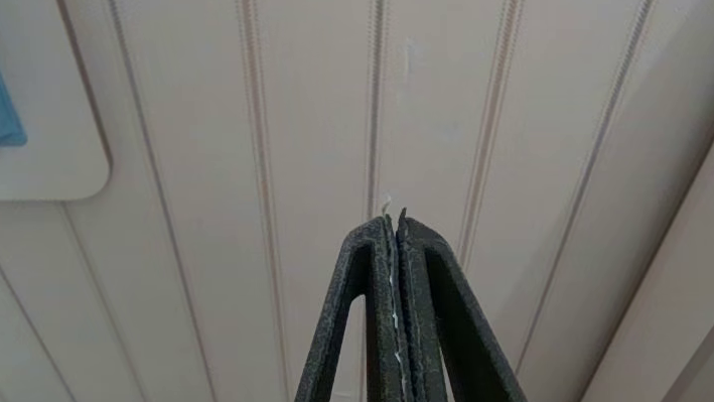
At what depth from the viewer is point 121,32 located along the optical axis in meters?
0.652

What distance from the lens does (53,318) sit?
0.951m

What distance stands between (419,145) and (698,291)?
13.15 inches

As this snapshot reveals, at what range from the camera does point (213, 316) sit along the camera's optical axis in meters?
0.955

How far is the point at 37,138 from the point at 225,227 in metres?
0.234

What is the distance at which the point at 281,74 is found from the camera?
687 mm

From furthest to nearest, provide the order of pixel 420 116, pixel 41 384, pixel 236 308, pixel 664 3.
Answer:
pixel 41 384, pixel 236 308, pixel 420 116, pixel 664 3

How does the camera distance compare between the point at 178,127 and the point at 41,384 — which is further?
the point at 41,384

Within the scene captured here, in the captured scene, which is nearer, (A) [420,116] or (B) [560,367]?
(A) [420,116]

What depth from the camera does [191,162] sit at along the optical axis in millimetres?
762

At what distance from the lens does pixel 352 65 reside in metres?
0.681

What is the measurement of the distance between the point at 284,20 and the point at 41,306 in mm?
572

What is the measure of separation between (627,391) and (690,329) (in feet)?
0.662

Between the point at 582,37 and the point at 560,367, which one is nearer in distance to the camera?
the point at 582,37

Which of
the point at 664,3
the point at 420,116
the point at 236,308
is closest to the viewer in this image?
the point at 664,3

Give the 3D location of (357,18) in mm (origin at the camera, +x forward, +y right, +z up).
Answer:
(649, 1, 170)

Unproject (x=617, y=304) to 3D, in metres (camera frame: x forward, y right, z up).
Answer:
(0.942, 0.367, -0.146)

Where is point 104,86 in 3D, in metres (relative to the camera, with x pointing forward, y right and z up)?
(0.693, -0.258, 0.117)

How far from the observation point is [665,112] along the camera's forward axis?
2.370 ft

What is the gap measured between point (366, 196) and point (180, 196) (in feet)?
0.723

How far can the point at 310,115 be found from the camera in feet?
2.365

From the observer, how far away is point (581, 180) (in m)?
0.787

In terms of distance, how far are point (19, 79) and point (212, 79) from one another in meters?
0.189
